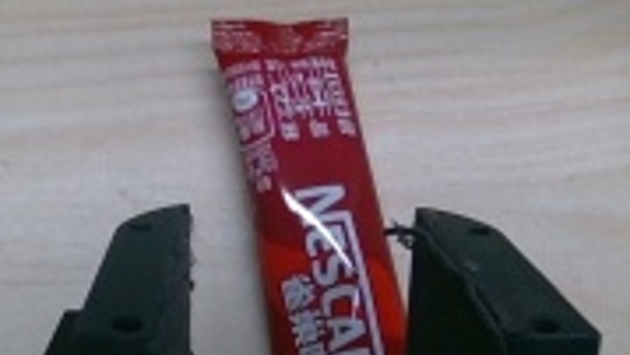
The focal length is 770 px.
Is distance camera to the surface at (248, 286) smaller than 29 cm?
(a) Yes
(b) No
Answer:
a
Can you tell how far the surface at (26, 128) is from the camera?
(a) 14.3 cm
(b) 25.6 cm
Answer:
a
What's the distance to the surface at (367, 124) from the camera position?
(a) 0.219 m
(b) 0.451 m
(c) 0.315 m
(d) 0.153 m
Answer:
d
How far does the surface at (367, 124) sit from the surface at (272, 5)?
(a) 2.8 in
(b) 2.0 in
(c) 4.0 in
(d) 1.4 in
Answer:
d
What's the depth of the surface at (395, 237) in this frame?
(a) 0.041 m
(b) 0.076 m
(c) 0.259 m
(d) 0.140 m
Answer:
d
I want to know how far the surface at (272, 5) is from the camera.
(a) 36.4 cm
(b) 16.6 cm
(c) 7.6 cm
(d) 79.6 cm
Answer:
b
